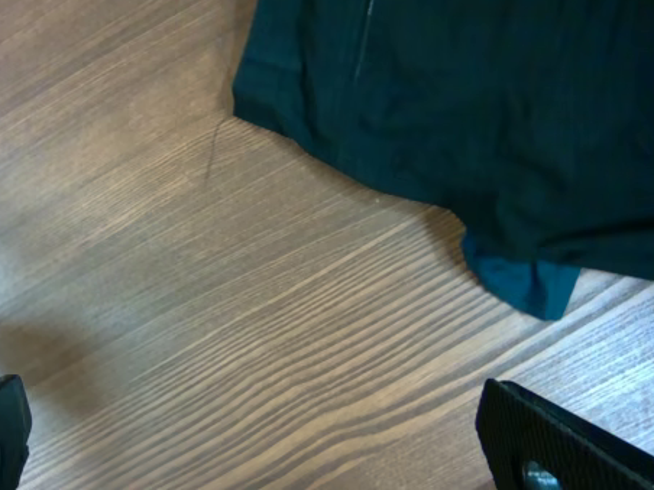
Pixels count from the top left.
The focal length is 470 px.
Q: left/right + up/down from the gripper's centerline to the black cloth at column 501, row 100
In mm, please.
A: About 158 millimetres right and 20 millimetres up.
